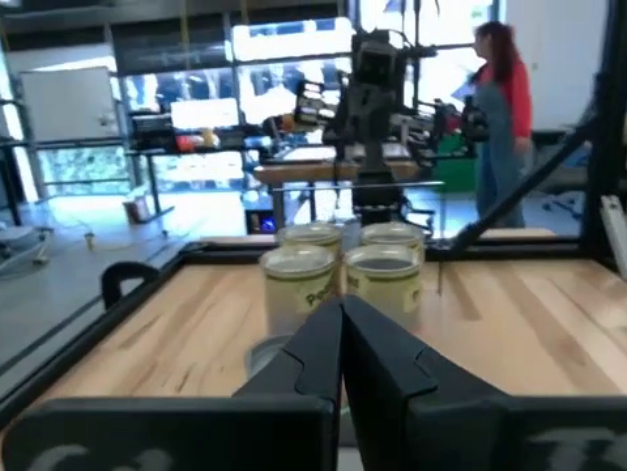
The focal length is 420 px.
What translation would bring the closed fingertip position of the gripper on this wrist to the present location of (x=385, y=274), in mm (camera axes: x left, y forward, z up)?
(-52, 236, -11)

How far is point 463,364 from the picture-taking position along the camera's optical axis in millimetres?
457

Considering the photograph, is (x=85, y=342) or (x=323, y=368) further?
(x=85, y=342)

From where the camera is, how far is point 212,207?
181.15 inches

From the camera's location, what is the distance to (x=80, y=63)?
447.0cm

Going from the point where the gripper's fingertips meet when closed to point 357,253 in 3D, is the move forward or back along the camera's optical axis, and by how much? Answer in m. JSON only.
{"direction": "forward", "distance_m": 0.273}

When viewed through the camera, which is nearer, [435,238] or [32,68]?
[435,238]

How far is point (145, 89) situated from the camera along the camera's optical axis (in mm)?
4494

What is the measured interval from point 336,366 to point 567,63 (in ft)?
15.79

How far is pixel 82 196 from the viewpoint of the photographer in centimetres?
464.8

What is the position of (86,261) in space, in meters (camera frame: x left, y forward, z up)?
(1.773, 3.228, -0.199)

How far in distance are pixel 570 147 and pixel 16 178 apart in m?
4.63

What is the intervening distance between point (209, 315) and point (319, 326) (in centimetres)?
53.9

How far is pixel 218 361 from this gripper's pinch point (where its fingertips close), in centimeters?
40.8

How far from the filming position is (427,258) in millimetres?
758

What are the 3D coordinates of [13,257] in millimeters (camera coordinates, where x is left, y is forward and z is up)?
(2307, 3142, -165)

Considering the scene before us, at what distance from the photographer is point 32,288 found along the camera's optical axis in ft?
9.00

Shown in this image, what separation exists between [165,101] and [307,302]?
4576 mm

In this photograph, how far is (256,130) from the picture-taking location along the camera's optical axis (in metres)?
3.85

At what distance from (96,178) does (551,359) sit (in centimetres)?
491.1

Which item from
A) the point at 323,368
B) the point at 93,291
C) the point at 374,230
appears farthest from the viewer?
the point at 93,291

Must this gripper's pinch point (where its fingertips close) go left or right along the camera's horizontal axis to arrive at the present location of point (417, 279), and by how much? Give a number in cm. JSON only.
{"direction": "right", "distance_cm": 8.1}

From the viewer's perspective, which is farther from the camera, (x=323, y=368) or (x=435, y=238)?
(x=435, y=238)

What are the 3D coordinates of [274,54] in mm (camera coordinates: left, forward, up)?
(405, 4393, 1879)

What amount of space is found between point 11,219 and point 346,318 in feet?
15.20

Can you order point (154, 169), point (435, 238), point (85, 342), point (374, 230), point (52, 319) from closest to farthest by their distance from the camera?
point (374, 230) < point (85, 342) < point (435, 238) < point (52, 319) < point (154, 169)

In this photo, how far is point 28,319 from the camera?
233.0cm
